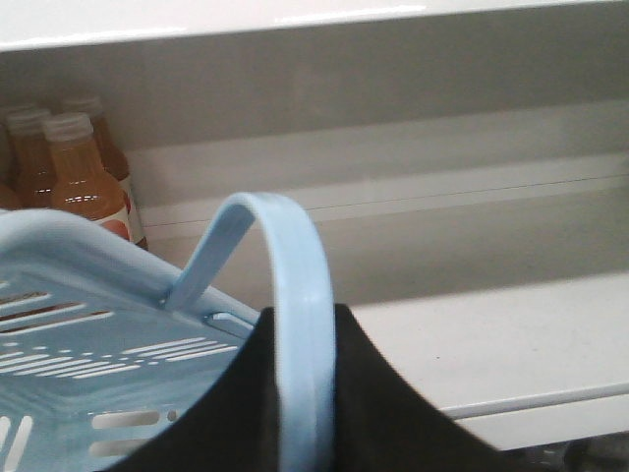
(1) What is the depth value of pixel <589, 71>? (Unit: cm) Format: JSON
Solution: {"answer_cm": 62.1}
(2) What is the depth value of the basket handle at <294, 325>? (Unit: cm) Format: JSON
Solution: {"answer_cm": 8.8}
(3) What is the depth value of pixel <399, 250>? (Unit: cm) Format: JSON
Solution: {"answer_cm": 57.4}
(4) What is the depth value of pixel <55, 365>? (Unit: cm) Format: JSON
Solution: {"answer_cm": 28.0}
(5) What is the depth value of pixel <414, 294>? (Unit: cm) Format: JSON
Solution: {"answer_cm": 49.0}
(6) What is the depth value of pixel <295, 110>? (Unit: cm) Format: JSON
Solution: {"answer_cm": 61.0}
